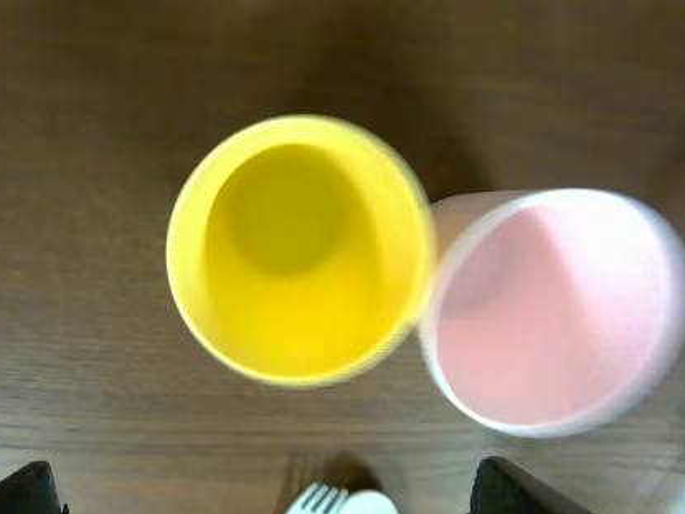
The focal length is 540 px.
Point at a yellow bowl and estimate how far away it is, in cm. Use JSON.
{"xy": [301, 240], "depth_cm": 23.8}
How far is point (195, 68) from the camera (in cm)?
21.9
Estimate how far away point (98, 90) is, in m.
0.221
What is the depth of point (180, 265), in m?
0.163
